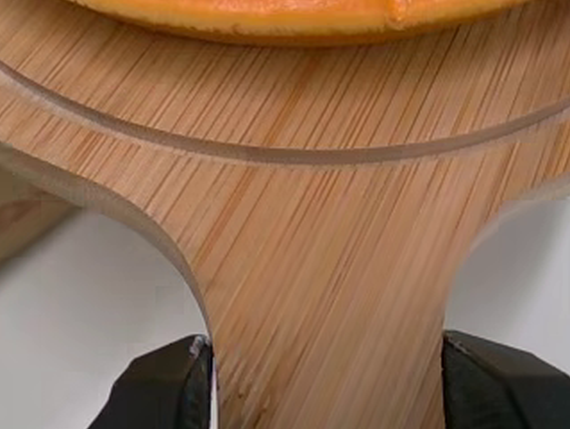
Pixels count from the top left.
[request] What is the distance between point (127, 108) and point (361, 420), measured point to point in inches?
[reply] 2.4in.
[request] I'd like to know the distance between point (397, 133) and point (208, 27). Measure in inches.
[reply] 1.3in.
[request] what is distance of point (208, 27) to the camera
Measure in inches.
[reply] 4.2in.
